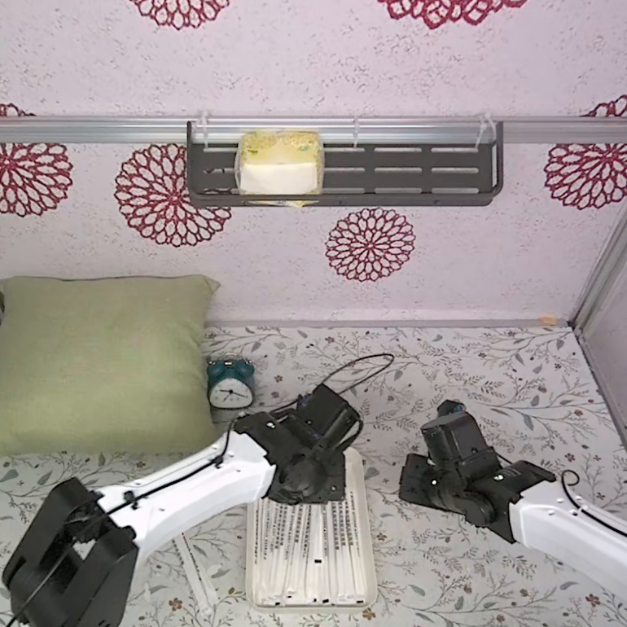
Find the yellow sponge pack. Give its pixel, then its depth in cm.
(276, 166), 92.3 cm
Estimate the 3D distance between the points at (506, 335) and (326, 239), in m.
0.423
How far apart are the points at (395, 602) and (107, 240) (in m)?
0.800
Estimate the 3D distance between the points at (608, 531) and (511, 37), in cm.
71.2
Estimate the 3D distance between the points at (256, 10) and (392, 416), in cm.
67.5
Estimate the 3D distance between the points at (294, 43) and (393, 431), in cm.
63.9
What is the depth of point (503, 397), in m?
1.128
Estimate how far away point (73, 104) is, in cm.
93.3
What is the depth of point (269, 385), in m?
1.151
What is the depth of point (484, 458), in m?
0.697
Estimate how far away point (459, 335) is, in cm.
123.2
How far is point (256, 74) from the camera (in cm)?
90.6
